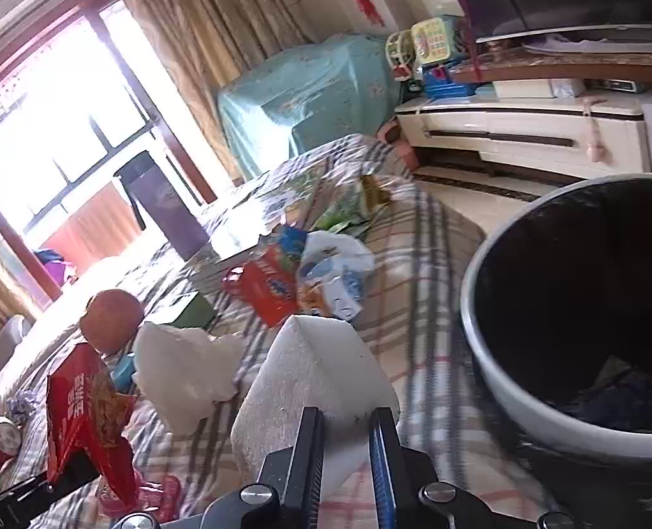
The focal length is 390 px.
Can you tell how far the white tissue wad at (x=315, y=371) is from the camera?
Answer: Approx. 0.126 meters.
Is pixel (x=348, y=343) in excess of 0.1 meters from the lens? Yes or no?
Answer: Yes.
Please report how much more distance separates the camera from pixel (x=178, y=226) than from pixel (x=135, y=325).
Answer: Approx. 0.120 meters.
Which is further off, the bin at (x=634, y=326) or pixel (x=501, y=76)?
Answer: Pixel (x=501, y=76).
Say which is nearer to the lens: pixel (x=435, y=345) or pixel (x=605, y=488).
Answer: Pixel (x=605, y=488).
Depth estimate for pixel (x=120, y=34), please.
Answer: Approx. 2.091 meters.
